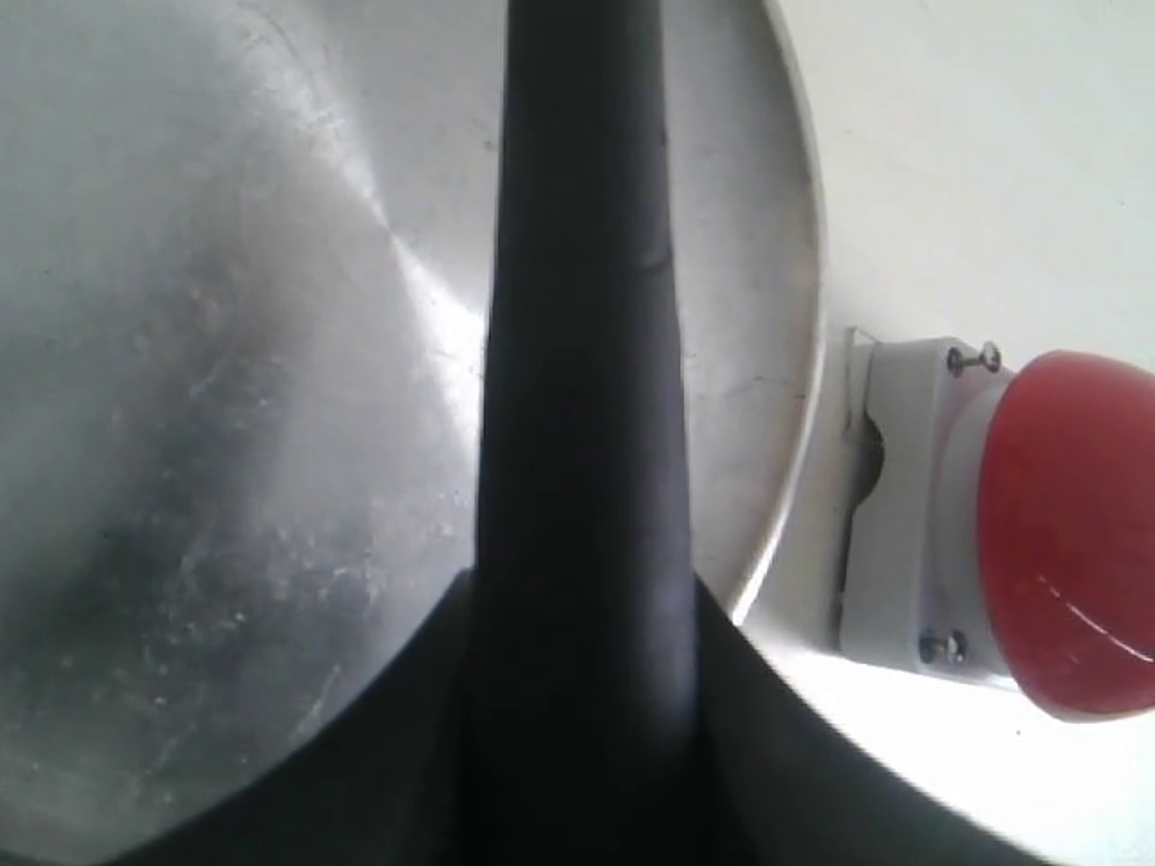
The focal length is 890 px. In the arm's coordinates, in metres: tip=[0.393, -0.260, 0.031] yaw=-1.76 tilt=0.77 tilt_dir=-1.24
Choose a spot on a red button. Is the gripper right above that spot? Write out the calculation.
Red button: pixel (1069, 460)
Where the gripper would land: (424, 577)
Offset right in the picture ≈ 0.134 m
Offset up in the picture ≈ 0.018 m
Picture right, in the arm's axes = (cos(yaw), sin(yaw)) = (cos(-1.76), sin(-1.76)) = (-0.188, -0.982)
Picture up, in the arm's axes = (-sin(yaw), cos(yaw)) = (0.982, -0.188)
Move = offset right × picture right + offset up × picture up = 0.134 × (-0.188, -0.982) + 0.018 × (0.982, -0.188) = (-0.008, -0.135) m
Goal = tip + move = (0.393, -0.260) + (-0.008, -0.135) = (0.385, -0.395) m
Distance to move = √((-0.008)² + (-0.135)²) = 0.135 m
Lined up (within 0.02 m)? 0.135 ≥ 0.02, so no
